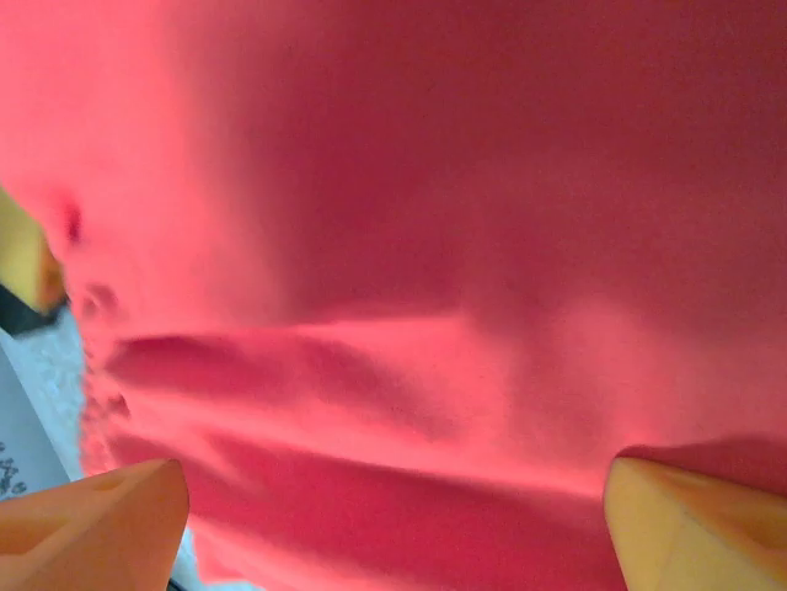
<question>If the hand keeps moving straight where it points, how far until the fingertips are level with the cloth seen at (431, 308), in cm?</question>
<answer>1.9 centimeters</answer>
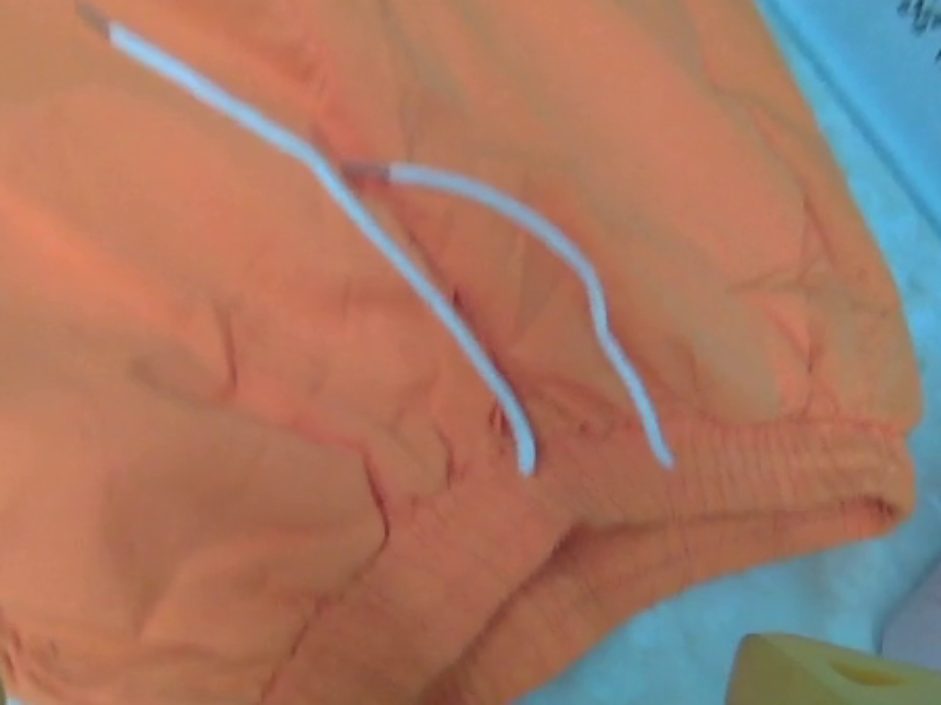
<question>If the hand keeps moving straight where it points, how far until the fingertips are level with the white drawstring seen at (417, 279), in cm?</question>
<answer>22.0 centimeters</answer>
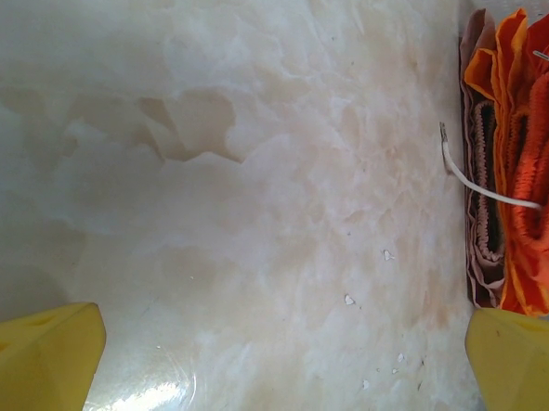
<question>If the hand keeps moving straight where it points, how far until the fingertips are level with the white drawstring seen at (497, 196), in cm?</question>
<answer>22.4 centimeters</answer>
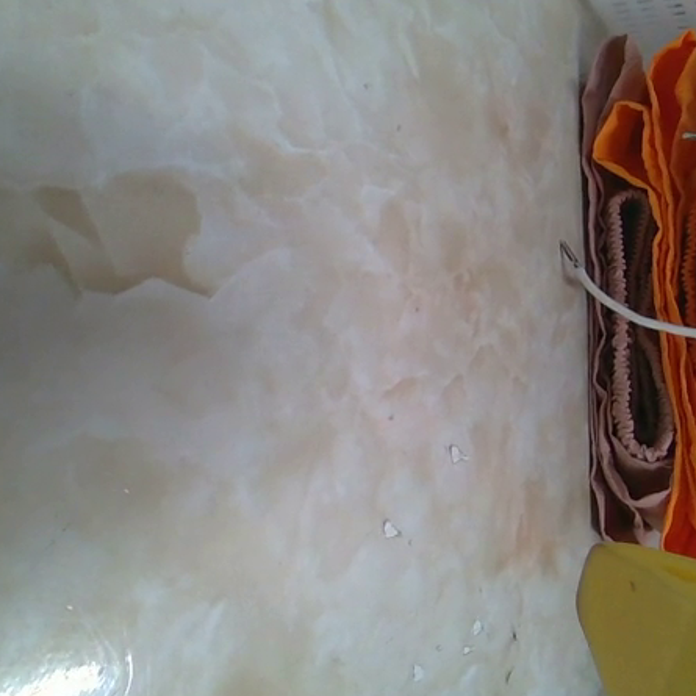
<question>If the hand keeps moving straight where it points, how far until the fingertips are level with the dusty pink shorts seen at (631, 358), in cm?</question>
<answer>24.4 centimeters</answer>
